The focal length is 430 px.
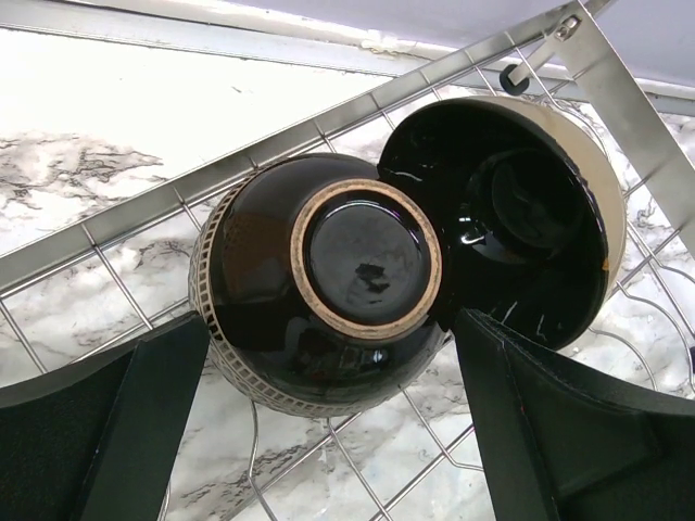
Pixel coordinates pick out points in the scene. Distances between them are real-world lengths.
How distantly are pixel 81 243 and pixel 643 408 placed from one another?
182mm

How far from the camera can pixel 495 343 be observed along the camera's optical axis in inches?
4.37

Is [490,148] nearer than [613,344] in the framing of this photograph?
Yes

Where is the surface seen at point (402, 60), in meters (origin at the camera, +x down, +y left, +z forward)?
(-0.152, -0.038, 0.313)

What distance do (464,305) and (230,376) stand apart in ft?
0.295

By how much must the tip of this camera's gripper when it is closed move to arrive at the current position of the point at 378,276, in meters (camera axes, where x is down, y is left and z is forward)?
(-0.015, -0.016, -0.011)

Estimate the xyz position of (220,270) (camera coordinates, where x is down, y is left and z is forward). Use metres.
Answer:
(0.001, 0.043, 0.139)

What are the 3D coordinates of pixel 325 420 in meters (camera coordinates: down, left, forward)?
(0.084, 0.014, 0.230)

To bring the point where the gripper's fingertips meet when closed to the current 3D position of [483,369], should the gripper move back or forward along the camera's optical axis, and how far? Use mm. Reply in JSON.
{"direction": "back", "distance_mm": 29}

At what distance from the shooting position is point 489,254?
0.169 meters

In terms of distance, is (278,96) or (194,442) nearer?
(194,442)

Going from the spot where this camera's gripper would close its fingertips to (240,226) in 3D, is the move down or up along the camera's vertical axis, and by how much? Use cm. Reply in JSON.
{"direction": "up", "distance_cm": 3.2}

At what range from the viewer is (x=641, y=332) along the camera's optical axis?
31.6cm

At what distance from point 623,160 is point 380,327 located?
1.068 ft

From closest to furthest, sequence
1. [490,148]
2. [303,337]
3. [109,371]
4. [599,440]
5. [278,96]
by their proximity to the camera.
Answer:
1. [599,440]
2. [109,371]
3. [303,337]
4. [490,148]
5. [278,96]

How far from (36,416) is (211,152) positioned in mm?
198

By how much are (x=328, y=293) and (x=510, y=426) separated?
6.2 centimetres

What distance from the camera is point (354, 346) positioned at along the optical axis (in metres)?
0.134

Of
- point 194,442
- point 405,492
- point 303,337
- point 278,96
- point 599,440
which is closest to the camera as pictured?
point 599,440

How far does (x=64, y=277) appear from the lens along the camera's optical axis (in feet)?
0.674

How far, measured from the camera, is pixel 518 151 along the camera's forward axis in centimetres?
15.1

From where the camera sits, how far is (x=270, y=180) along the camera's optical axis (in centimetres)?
14.5

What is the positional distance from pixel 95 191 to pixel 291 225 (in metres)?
0.144

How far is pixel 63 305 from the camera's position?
203 millimetres

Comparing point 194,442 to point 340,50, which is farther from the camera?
point 340,50

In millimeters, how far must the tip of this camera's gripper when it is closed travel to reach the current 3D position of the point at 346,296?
19

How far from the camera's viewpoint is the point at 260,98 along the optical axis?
25.9cm
